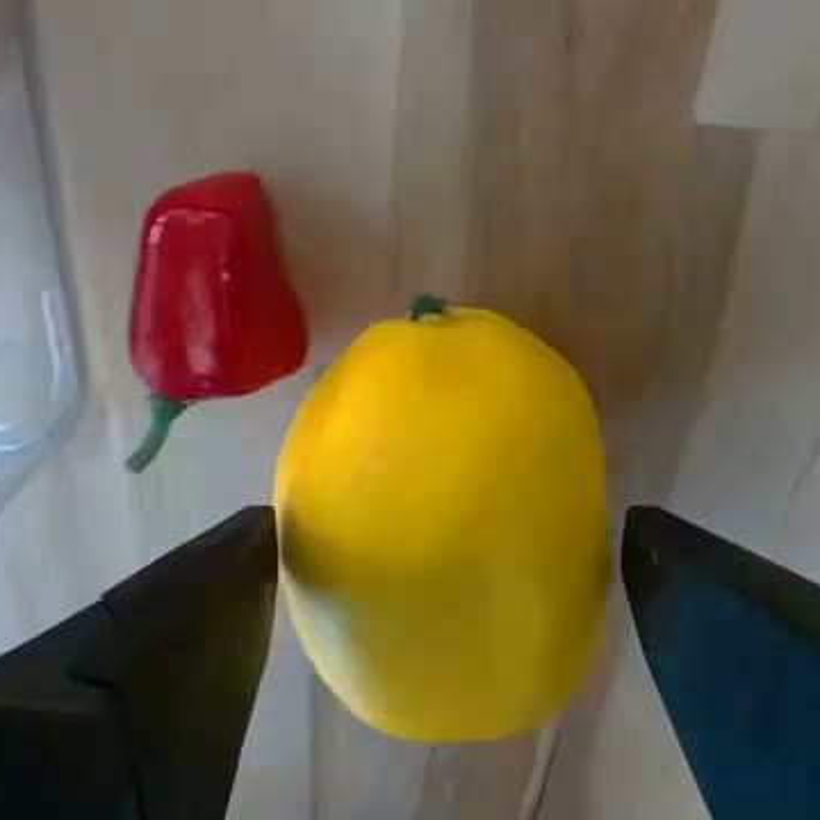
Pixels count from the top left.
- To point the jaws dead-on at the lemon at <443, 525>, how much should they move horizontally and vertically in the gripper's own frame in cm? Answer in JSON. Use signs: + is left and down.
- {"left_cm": 0.4, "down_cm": -1.1}
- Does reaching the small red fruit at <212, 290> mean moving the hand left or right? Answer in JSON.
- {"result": "left"}
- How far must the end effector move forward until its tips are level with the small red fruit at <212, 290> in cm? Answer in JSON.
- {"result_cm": 1.4}
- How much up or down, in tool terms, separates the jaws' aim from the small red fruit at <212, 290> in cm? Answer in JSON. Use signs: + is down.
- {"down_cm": -3.5}
